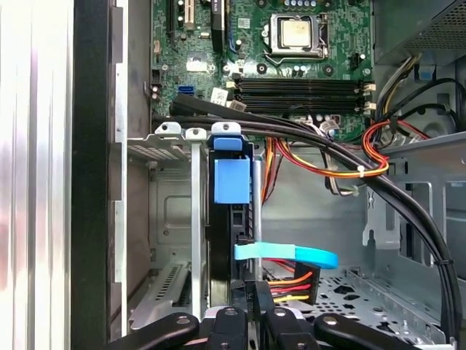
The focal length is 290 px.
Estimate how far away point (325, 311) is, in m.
0.235
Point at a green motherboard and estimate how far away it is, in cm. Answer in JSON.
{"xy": [186, 62], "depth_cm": 31.2}
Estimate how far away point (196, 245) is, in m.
0.171
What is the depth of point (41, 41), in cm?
32.2
